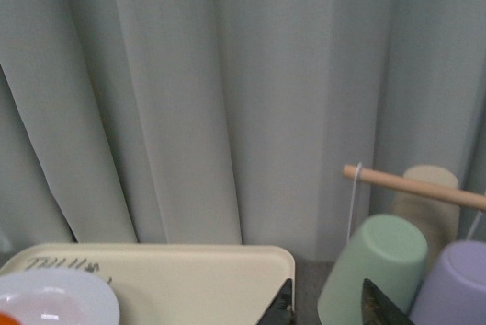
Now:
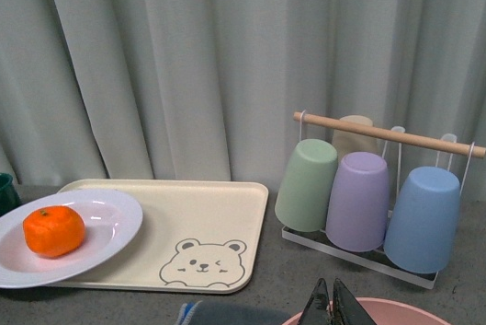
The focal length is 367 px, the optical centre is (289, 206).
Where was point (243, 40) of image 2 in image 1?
[262, 60]
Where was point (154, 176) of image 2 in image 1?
[138, 238]
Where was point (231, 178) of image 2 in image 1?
[242, 239]
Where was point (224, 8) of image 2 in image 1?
[236, 14]
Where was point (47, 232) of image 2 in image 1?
out of view
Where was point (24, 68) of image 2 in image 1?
out of view
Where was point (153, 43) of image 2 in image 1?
[131, 66]
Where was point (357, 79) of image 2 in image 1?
[422, 112]
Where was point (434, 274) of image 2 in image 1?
out of view
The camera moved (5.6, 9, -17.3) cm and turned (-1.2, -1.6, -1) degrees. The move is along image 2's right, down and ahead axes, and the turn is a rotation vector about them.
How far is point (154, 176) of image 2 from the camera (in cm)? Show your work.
Same point in image 1: (138, 238)
Lens distortion: small
Corrected for the turn = (138, 238) rotated by (1.2, 1.6, 1) degrees = (150, 227)
Shift in y = 227 - 176 = 51 px
Pixels from centre = 227 - 206 = 21 px
Depth = (focal length * move down - pixels from centre * move ahead) / shift = (367 * 9 - 21 * (-17.3)) / 51 = (3303 - (-363.3)) / 51 = 3666.3 / 51 = 71.9 cm
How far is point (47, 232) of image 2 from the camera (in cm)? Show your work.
Same point in image 1: out of view, so can't triangulate
Estimated depth ≈ 49.5 cm
